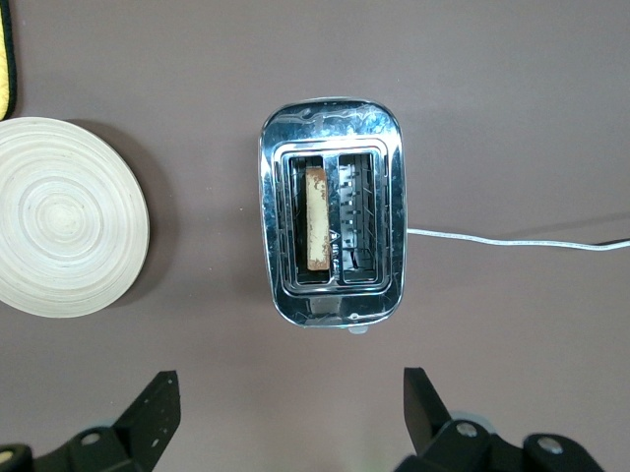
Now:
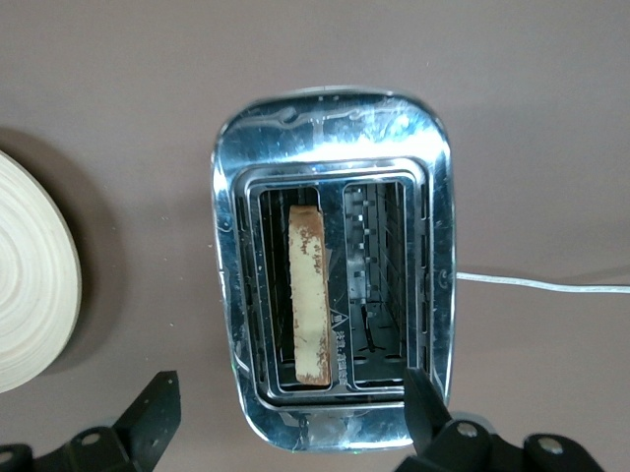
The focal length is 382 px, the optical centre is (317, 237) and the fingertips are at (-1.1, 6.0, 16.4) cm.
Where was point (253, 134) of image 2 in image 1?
[285, 124]
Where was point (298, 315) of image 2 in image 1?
[312, 222]
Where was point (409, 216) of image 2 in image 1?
[376, 173]
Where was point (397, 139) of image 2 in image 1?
[369, 127]
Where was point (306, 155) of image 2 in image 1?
[316, 136]
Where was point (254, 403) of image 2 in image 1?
[281, 292]
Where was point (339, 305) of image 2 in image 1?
[335, 227]
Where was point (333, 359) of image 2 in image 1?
[331, 257]
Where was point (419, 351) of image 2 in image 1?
[384, 259]
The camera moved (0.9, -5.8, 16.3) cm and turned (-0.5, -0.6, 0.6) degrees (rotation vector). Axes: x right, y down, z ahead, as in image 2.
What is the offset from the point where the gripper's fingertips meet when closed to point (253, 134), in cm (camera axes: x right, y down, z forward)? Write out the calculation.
Same point in image 1: (285, 124)
Lens distortion: small
With the camera's turn undone = (285, 124) rotated by (0.5, 0.6, -0.6) degrees = (288, 121)
Shift in x = 288 - 253 = 35 px
Pixels from centre = 288 - 317 = -29 px
Depth = (focal length · move right - pixels from centre · move ahead) / shift = (382 · 0.9 - (-29) · 16.3) / 35 = (343.8 - (-472.7)) / 35 = 816.5 / 35 = 23.3 cm
Right of the camera = (x - centre x) · depth / focal length = (253 - 317) · 23.3 / 382 = -3.9 cm
Down from the camera = (y - centre y) · depth / focal length = (134 - 237) · 23.3 / 382 = -6.3 cm
From the fingertips = (right, down, depth) - fingertips = (-3.9, -6.3, 23.3) - (-1.1, 6.0, 16.4) = (-2.8, -12.3, 6.9) cm
Would the fingertips close on that exact spot? no
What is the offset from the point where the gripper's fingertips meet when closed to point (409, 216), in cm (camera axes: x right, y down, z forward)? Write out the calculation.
Same point in image 1: (376, 173)
Lens distortion: small
With the camera's turn undone = (376, 173) rotated by (0.5, 0.6, -0.6) degrees = (380, 169)
Shift in y = 169 - 216 = -47 px
Pixels from centre = 169 - 237 = -68 px
Depth = (focal length · move down - pixels from centre · move ahead) / shift = (382 · (-5.8) - (-68) · 16.3) / (-47) = (-2215.6 - (-1108.4)) / (-47) = -1107.2 / (-47) = 23.6 cm
Right of the camera = (x - centre x) · depth / focal length = (409 - 317) · 23.6 / 382 = 5.7 cm
Down from the camera = (y - centre y) · depth / focal length = (216 - 237) · 23.6 / 382 = -1.3 cm
From the fingertips = (right, down, depth) - fingertips = (5.7, -1.3, 23.6) - (-1.1, 6.0, 16.4) = (6.8, -7.3, 7.2) cm
Would the fingertips close on that exact spot? no
